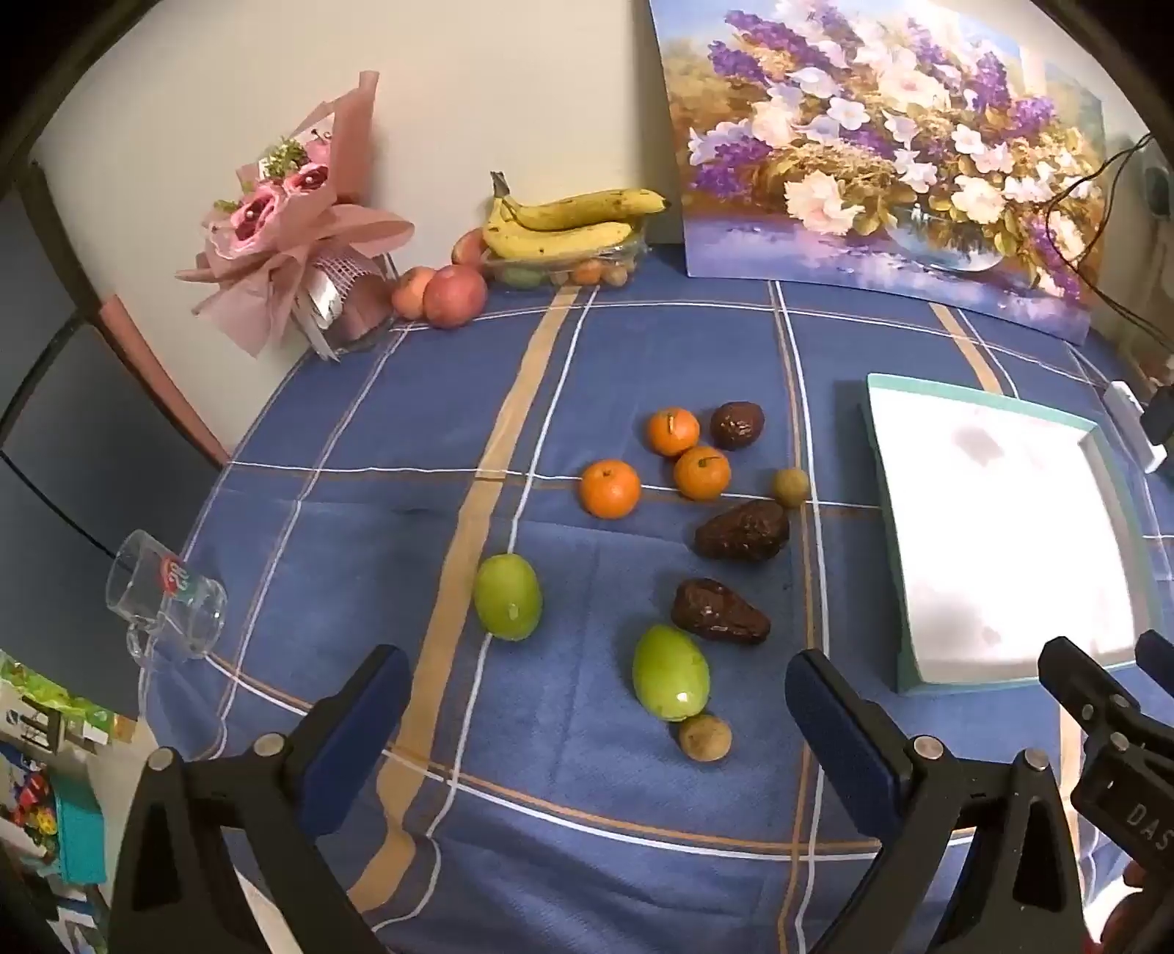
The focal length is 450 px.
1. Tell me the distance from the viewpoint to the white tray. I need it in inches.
10.5
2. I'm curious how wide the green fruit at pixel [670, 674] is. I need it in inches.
1.5
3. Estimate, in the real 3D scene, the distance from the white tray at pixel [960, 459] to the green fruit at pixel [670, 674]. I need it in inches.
11.2
